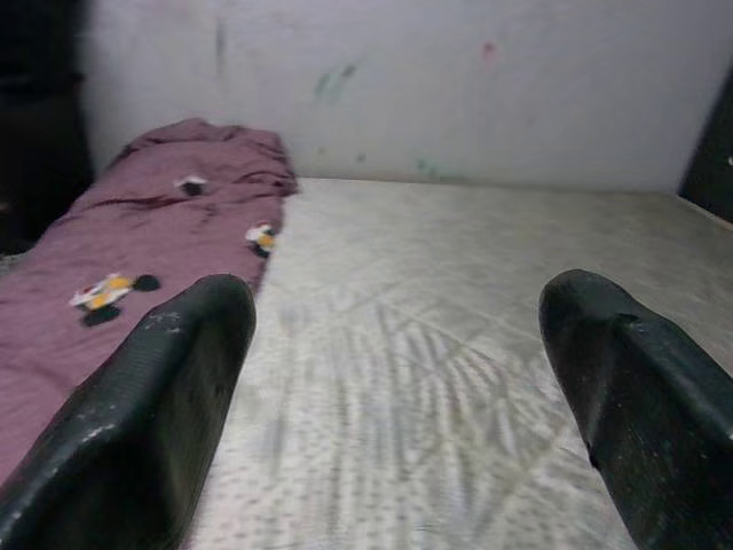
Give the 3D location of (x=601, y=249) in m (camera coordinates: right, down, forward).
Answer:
(0.537, -0.059, 1.074)

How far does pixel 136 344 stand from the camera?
6.9 cm

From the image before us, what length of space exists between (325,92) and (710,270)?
103.0 cm

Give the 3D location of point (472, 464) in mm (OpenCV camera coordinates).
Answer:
(119, 221, 540)

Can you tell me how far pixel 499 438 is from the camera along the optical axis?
1.890ft

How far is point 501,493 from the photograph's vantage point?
0.509 metres

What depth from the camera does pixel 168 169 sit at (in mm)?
1119

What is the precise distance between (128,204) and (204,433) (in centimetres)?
106.8

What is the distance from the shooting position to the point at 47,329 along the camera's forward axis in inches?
26.76

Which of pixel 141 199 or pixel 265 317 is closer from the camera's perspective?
pixel 265 317

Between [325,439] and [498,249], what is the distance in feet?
2.086

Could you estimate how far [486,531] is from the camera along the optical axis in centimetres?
47.1

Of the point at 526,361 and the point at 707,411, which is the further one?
the point at 526,361

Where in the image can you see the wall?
(458, 81)

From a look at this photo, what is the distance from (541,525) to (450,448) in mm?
123

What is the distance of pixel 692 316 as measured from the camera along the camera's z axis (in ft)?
2.786

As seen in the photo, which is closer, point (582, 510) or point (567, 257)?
point (582, 510)

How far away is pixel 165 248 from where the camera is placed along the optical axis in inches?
35.12
